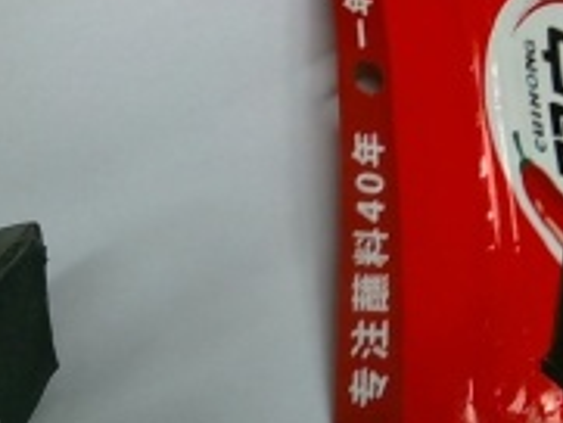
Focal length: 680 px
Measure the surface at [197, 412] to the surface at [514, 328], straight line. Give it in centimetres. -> 7.2 cm
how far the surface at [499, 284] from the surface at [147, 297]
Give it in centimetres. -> 7.7 cm
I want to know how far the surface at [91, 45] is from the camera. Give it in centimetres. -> 13.5 cm
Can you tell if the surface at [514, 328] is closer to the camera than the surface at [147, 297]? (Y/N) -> N
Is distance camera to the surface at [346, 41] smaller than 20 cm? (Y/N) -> Y
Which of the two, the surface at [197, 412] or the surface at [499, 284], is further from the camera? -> The surface at [499, 284]
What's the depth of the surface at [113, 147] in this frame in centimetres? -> 13.1 cm
